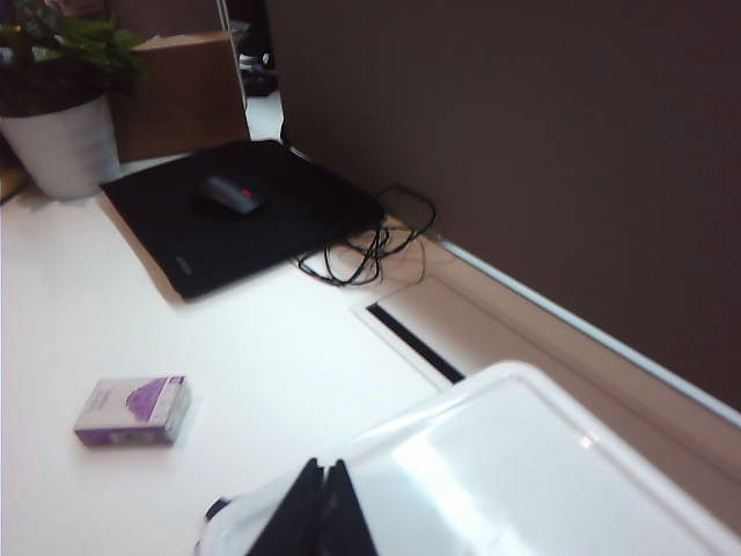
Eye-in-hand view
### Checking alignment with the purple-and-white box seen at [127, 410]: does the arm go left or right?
left

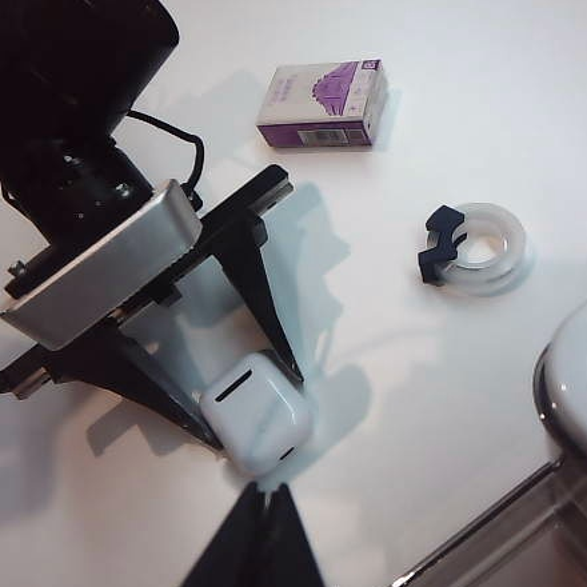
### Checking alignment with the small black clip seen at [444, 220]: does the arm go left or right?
right

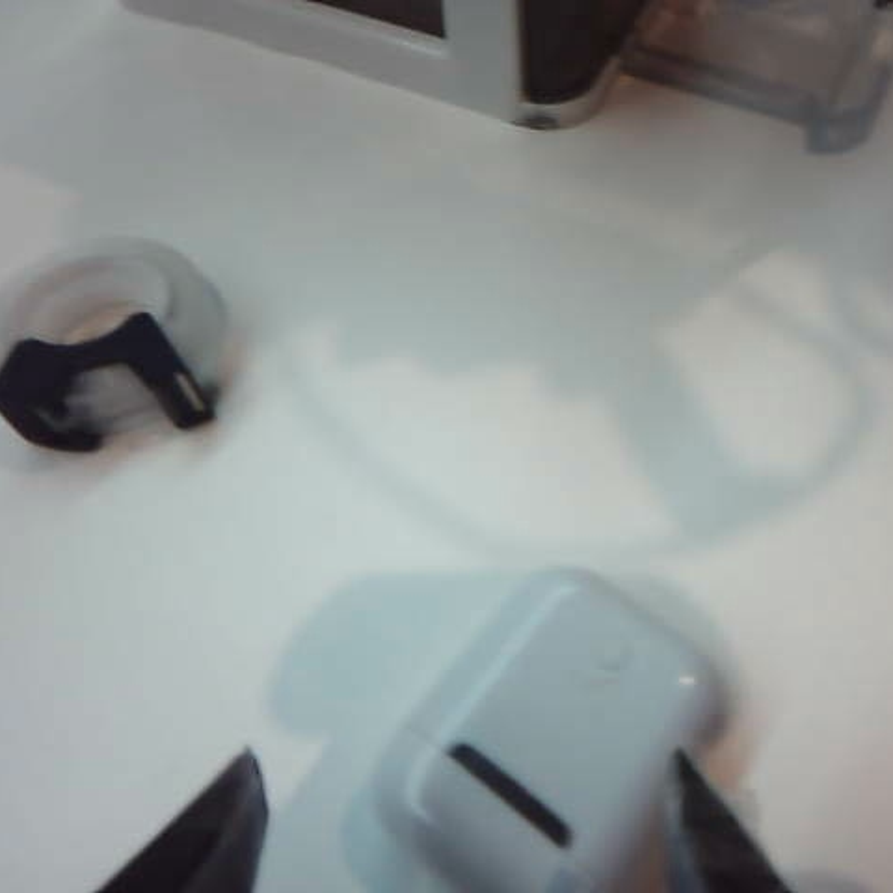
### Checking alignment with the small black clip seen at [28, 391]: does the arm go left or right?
left

